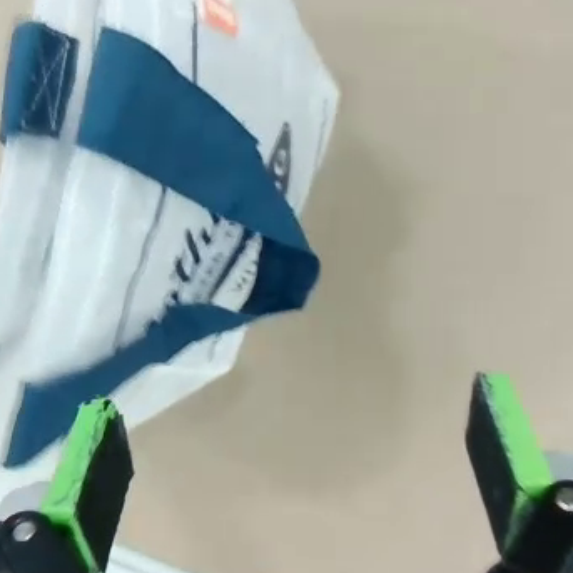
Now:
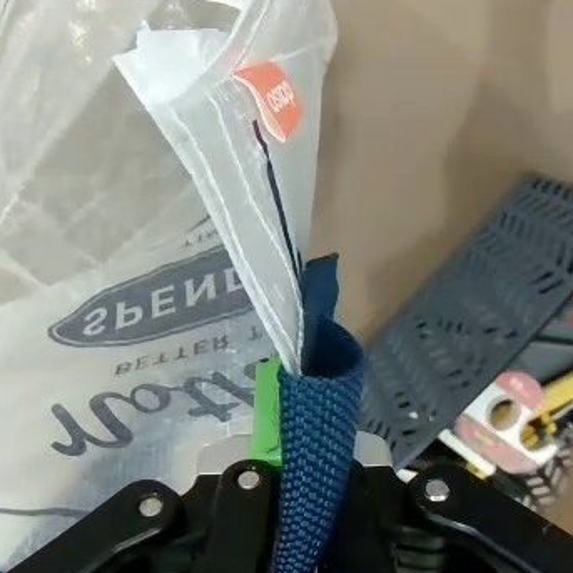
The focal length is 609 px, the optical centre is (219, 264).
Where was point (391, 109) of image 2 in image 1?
[453, 191]
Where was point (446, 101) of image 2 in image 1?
[493, 171]
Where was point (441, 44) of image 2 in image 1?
[475, 129]
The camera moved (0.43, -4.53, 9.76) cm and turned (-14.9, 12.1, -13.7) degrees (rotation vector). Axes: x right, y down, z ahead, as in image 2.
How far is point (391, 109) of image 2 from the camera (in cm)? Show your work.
Same point in image 1: (453, 191)
Lens distortion: too large to triangulate
Depth ~ 34.8 cm
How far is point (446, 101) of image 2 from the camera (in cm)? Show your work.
Same point in image 1: (493, 171)
Lens distortion: too large to triangulate
Depth ~ 34.5 cm
